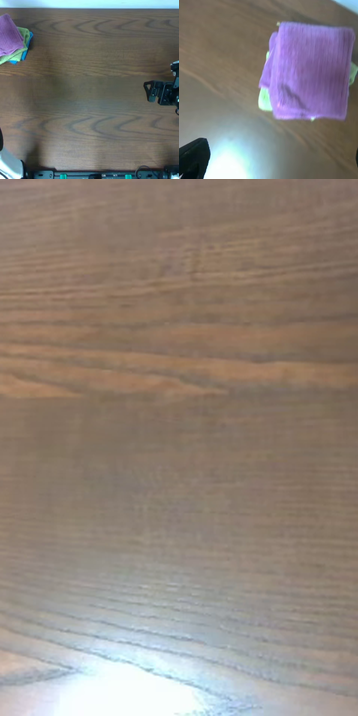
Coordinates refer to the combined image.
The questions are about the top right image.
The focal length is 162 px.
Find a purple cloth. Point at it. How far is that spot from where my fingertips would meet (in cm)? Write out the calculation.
Where the fingertips would meet: pixel (280, 146), depth ~ 9.5 cm
Purple cloth: pixel (313, 70), depth ~ 27.6 cm
Ahead = object depth - fingertip depth = 27.6 - 9.5 = 18.1 cm
Right of the fingertips ~ 5.4 cm
Down from the fingertips ~ -6.6 cm
Distance = sqrt(ahead**2 + right**2 + down**2) = sqrt(18.1**2 + 5.4**2 + (-6.6)**2) = 20.0 cm
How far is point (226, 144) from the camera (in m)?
0.36
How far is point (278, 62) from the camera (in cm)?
28.2
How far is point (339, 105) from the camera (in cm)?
27.2
